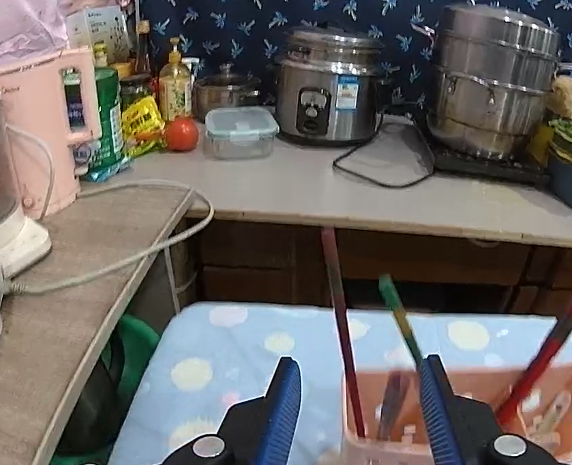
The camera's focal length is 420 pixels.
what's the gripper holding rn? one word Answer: Nothing
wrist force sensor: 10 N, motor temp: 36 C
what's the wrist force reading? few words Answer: 10 N
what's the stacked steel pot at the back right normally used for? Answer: Steaming food
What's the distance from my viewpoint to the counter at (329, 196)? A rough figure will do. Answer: 728 millimetres
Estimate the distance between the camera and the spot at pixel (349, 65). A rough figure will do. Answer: 843 millimetres
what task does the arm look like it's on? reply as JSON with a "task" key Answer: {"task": "handling items in the pink container"}
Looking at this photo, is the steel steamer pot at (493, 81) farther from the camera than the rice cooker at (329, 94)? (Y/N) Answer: N
